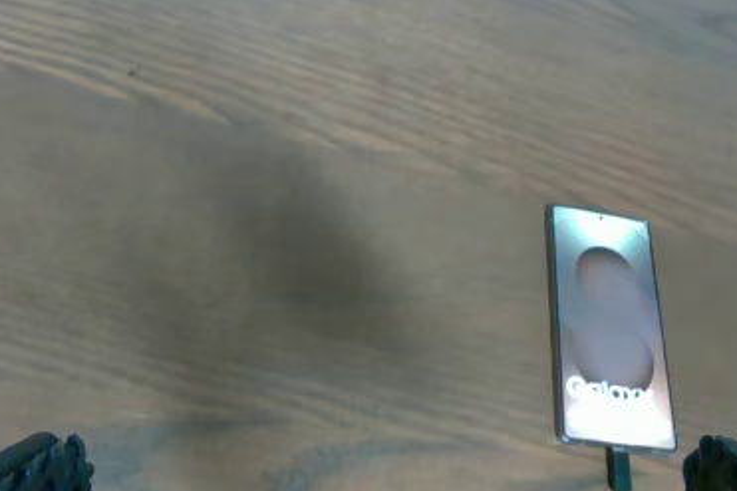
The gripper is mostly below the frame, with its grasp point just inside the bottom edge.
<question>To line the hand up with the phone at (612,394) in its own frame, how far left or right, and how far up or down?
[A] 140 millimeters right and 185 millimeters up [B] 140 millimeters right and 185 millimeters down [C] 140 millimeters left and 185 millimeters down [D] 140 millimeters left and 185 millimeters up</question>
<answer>[B]</answer>
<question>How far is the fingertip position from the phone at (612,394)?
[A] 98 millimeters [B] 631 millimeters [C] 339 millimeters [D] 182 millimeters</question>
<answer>[C]</answer>
